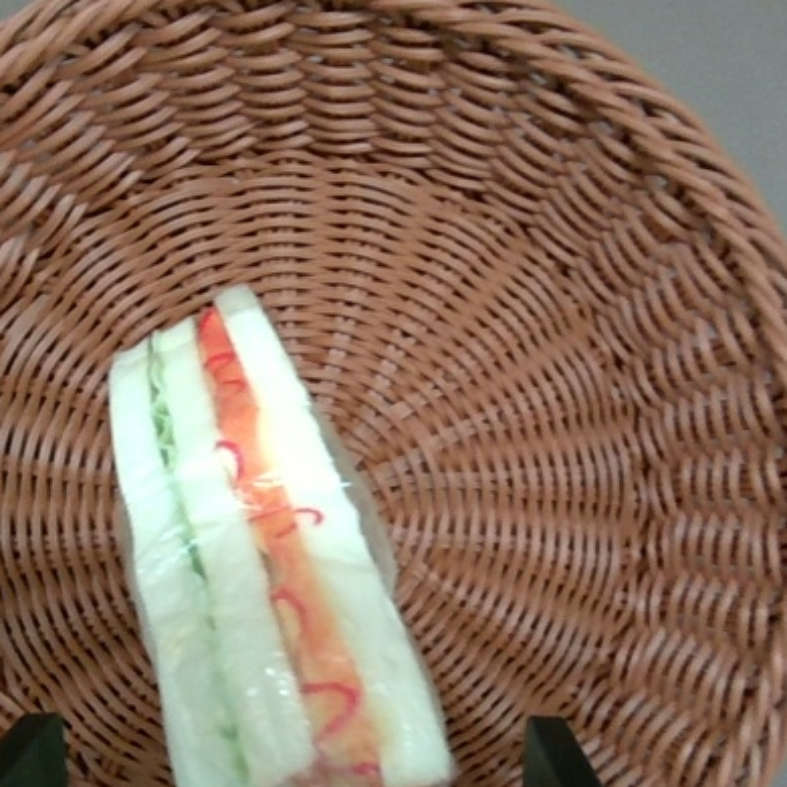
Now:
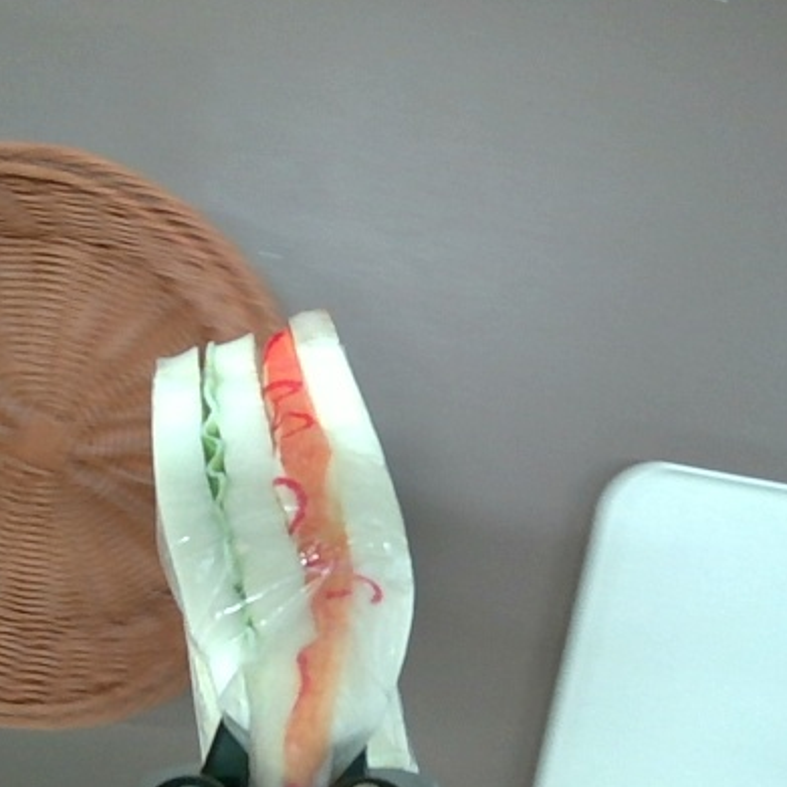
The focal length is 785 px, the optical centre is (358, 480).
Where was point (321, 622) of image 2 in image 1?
moved
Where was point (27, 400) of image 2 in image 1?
hidden
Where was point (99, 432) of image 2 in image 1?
[401, 502]
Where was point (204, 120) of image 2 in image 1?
[644, 44]
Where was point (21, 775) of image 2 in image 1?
out of view
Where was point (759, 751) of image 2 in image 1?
out of view
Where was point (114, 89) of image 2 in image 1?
out of view
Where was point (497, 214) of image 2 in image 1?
out of view
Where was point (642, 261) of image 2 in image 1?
out of view
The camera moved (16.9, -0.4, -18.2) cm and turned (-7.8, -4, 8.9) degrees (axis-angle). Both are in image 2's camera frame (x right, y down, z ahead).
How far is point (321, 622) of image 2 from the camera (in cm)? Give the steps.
Same point in image 1: it moved, so can't triangulate
Estimated depth ~ 14.4 cm
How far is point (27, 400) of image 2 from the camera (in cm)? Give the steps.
Same point in image 1: hidden, so can't triangulate
Estimated depth ~ 42.2 cm
